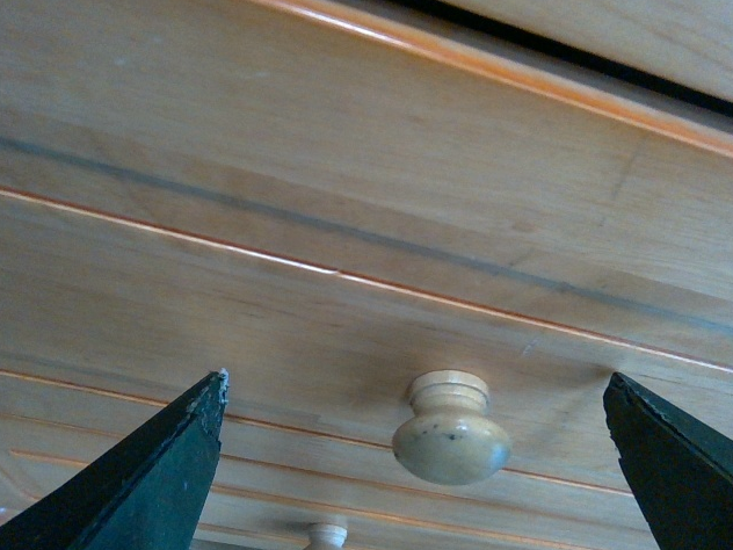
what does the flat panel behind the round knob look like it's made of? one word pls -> Wood
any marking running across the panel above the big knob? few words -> a long bluish-grey stripe
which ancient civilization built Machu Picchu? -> Machu Picchu was built by the Inca.
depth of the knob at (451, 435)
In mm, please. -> Around 92 mm.
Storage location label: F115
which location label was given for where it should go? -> The location label is F115.
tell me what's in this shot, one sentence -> Two dark gripper fingers are either side of a round knob on a furniture front, with part of another knob lower down.
